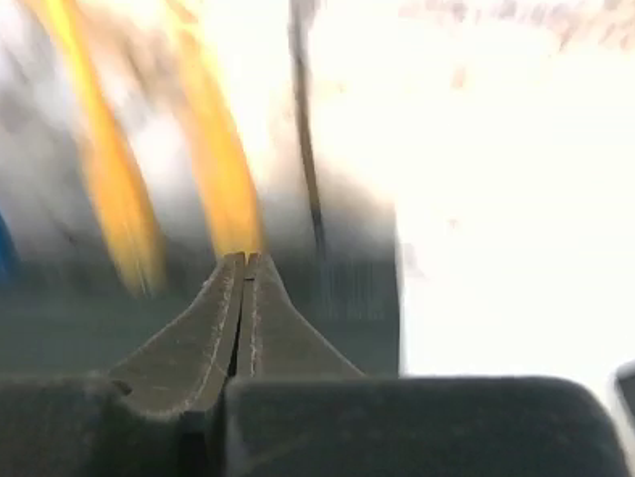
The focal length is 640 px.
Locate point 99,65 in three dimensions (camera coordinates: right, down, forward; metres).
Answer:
(-0.070, -0.055, 0.195)

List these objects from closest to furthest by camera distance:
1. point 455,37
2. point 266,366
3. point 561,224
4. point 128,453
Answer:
point 128,453, point 266,366, point 455,37, point 561,224

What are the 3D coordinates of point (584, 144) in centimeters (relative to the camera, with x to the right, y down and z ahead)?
(7.9, -2.8, 19.1)

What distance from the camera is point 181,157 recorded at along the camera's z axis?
0.205m

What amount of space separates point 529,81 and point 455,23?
2.8cm

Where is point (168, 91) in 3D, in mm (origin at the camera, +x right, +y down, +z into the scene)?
(-48, -47, 196)

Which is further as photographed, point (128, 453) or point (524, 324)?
point (524, 324)

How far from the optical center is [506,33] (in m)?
0.180

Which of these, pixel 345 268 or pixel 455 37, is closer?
pixel 455 37

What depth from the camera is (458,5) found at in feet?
0.584

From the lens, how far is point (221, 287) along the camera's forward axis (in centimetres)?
11.9

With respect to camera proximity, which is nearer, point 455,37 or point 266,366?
point 266,366

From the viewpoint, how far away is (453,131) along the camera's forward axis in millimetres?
193

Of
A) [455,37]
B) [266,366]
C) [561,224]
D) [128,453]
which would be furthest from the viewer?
[561,224]

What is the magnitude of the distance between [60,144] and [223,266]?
0.107m

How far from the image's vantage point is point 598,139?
7.48 inches

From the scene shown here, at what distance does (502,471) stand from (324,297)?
188mm

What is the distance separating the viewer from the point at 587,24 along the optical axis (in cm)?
17.7

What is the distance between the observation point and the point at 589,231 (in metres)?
0.202

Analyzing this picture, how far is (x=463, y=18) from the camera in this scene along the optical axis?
179 mm

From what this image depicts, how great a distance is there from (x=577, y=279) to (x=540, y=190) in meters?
0.033

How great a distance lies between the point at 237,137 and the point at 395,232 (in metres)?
0.060

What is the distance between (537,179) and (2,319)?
20.1 centimetres
